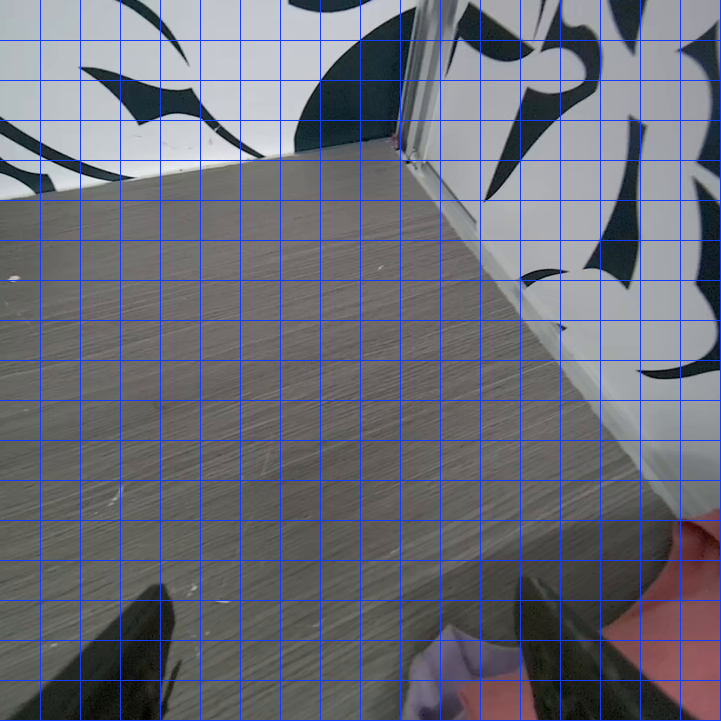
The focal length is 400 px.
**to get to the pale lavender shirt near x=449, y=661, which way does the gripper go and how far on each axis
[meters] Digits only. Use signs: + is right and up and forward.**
[+0.052, -0.128, +0.055]

